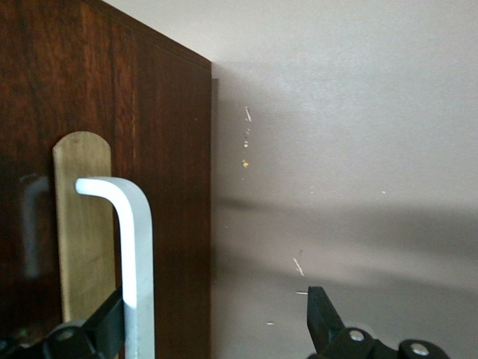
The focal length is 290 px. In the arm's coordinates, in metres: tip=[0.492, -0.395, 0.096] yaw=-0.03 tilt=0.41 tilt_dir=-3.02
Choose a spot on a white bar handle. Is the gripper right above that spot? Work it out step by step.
White bar handle: pixel (128, 200)
Going straight down, the gripper lands at: (277, 234)
Error right in the image ~ -0.021 m
Error up in the image ~ 0.061 m
Image right, in the arm's axes = (cos(yaw), sin(yaw)) = (cos(-0.03), sin(-0.03)) = (1.000, -0.030)
Image up, in the arm's axes = (-sin(yaw), cos(yaw)) = (0.030, 1.000)
Move = error right * image right + error up * image up = -0.021 * (1.000, -0.030) + 0.061 * (0.030, 1.000) = (-0.019, 0.062) m
Goal = tip + move = (0.492, -0.395) + (-0.019, 0.062) = (0.473, -0.333) m
Length of the move = sqrt((-0.019)**2 + 0.062**2) = 0.065 m
Lined up (within 0.02 m)? 0.065 >= 0.02, so no
